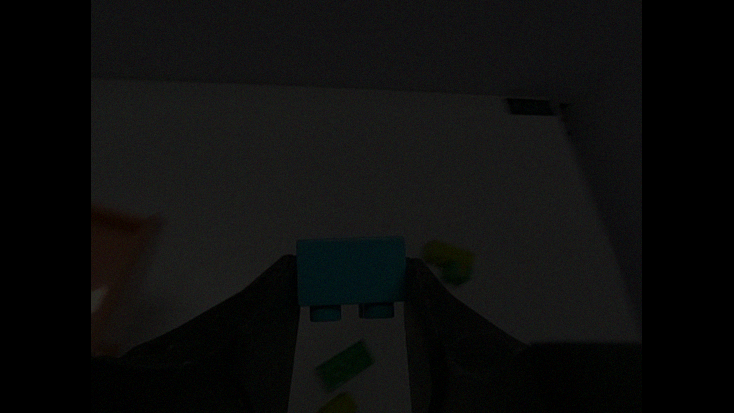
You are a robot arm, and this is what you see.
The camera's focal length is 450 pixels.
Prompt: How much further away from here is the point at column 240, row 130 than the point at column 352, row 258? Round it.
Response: About 46 cm

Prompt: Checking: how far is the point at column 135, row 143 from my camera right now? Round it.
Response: About 54 cm

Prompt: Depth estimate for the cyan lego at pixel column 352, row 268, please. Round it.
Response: About 13 cm

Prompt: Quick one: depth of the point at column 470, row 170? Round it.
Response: About 70 cm

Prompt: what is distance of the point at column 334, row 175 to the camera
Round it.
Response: About 62 cm

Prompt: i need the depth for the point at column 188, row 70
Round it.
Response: About 58 cm

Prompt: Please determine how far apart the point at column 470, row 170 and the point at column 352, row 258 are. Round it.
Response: About 60 cm

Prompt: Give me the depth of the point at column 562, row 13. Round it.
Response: About 61 cm

